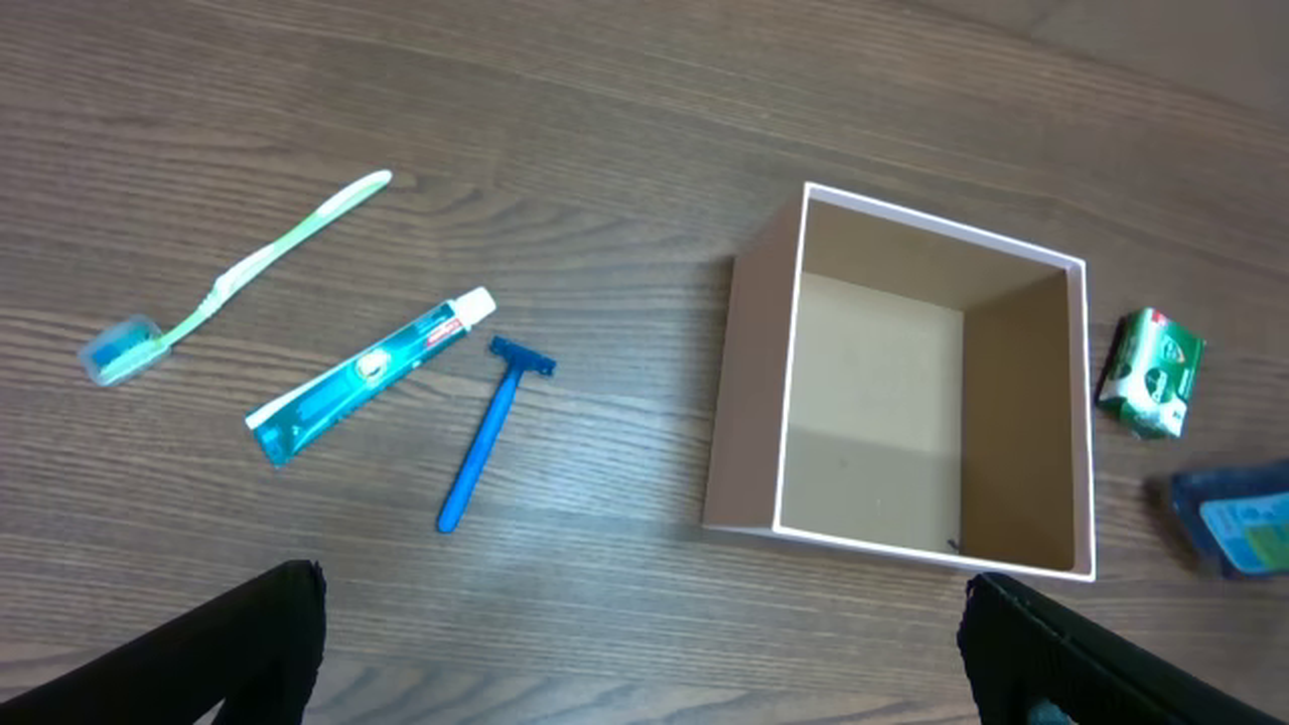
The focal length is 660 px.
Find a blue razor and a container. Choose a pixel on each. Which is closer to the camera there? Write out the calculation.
Blue razor: pixel (526, 361), depth ≈ 38.7 cm
Container: pixel (901, 436), depth ≈ 44.8 cm
Depths: 38.7 < 44.8
Closer: blue razor
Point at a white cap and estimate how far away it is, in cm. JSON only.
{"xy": [472, 305], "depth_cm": 37.8}
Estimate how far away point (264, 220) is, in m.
0.381
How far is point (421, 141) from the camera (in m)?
0.415
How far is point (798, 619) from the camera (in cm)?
40.2
